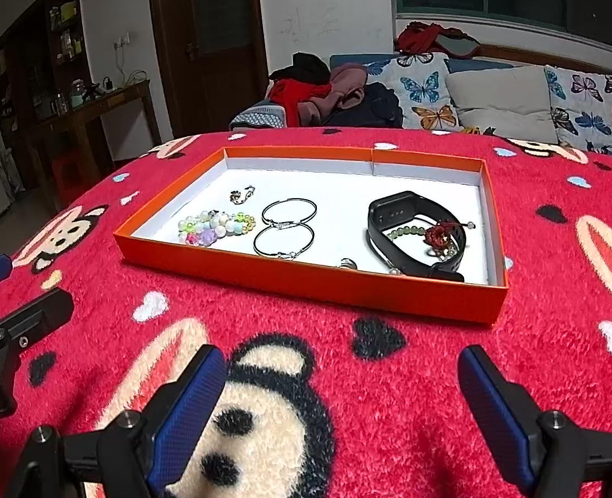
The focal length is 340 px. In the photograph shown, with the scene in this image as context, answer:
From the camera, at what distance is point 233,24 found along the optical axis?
198.4 centimetres

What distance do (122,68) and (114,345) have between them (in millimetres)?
2825

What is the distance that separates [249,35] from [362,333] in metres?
2.415

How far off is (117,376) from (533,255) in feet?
1.013

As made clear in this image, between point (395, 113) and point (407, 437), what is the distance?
1469mm

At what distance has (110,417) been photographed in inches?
6.09

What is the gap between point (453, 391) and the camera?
14.7 cm

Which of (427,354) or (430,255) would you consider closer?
(427,354)

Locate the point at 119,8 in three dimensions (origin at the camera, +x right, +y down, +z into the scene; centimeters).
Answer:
(-151.1, -184.4, 185.7)

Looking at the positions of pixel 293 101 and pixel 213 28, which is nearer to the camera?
pixel 293 101

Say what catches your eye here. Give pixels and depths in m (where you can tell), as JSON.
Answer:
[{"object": "black watch band", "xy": [414, 234]}, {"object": "red cartoon-monkey blanket", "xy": [400, 397], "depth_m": 0.150}, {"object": "orange tray", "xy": [311, 284], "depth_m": 0.204}, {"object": "pastel bead bracelet", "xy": [214, 226]}, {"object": "small metal charm", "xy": [240, 198], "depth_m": 0.342}]

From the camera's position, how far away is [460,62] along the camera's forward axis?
1491 mm

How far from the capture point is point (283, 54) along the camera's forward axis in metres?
1.898

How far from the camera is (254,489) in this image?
0.394ft

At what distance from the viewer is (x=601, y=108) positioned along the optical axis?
1194 mm

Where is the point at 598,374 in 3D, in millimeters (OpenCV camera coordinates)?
(163, 71, 130)

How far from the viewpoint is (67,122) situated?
1.687 meters

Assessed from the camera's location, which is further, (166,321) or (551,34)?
(551,34)
